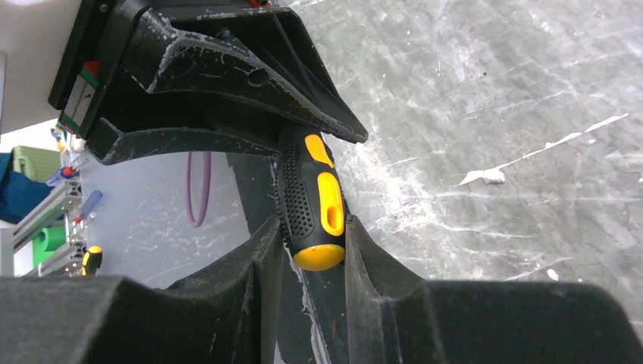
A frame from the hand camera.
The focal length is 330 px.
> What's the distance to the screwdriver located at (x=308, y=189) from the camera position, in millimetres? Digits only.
133
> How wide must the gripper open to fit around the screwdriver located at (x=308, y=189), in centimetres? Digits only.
3
